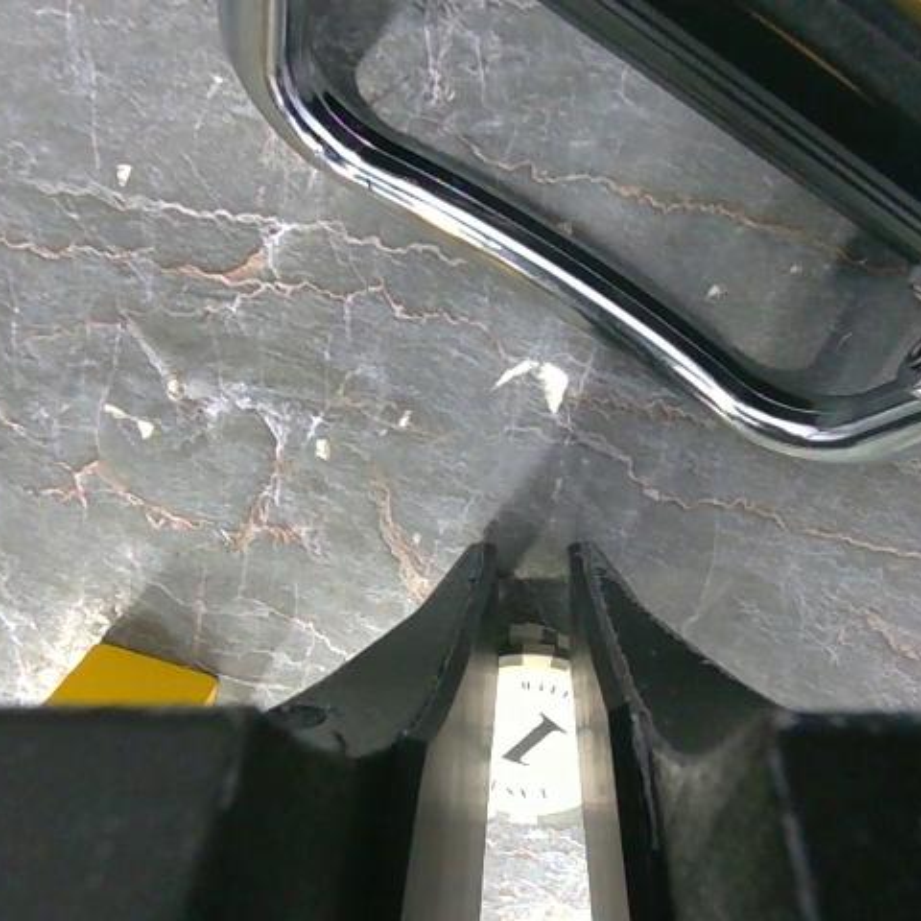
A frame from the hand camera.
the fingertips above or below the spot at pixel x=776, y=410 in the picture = below
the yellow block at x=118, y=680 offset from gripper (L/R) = left by 7.9 cm
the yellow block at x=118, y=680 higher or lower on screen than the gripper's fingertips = lower
